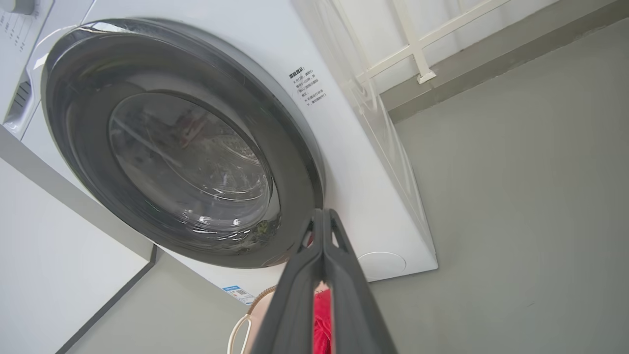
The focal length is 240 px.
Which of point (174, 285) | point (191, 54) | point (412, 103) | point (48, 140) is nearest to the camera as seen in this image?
point (191, 54)

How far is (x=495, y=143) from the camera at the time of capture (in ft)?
2.109

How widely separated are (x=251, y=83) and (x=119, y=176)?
1.142 feet

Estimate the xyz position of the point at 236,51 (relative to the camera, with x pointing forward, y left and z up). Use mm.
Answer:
(266, 89, 145)

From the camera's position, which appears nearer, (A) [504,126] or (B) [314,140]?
(B) [314,140]

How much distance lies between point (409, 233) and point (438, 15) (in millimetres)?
874

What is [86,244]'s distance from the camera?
4.157 ft

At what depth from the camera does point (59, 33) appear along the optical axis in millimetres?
288

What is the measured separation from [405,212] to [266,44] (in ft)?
1.017

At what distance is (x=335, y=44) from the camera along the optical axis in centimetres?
33.1

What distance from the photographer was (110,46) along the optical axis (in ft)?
0.823

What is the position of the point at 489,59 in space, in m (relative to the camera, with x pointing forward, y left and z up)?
(0.842, -0.633, 0.438)

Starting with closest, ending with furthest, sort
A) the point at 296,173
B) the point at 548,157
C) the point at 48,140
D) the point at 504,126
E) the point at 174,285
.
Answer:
the point at 296,173, the point at 48,140, the point at 548,157, the point at 504,126, the point at 174,285

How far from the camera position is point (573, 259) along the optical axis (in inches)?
14.41

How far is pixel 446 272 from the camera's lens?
470 mm

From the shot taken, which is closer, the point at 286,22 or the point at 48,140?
the point at 286,22

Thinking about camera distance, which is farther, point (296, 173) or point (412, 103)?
point (412, 103)

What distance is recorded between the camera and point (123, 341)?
1.012 metres

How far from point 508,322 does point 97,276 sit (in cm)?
185.5

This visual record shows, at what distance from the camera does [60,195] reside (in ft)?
3.885

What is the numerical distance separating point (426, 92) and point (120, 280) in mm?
1895

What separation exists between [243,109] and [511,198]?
1.854 feet

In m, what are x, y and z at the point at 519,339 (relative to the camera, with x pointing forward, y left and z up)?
(0.338, -0.300, -0.234)
